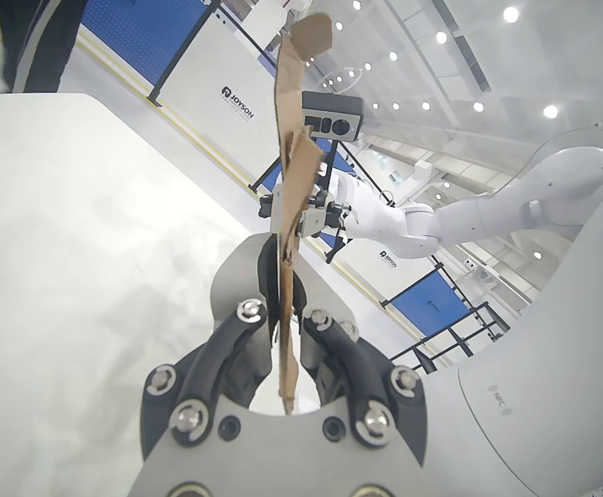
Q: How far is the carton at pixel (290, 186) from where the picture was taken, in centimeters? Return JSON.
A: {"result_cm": 9.8}
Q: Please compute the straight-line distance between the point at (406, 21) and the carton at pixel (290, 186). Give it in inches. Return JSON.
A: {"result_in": 242.7}
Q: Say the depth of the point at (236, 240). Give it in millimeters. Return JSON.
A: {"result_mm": 572}
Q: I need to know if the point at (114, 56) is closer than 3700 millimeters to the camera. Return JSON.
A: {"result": true}
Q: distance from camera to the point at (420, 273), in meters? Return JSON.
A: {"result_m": 3.923}
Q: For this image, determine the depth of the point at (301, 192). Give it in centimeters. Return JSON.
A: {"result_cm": 9.7}
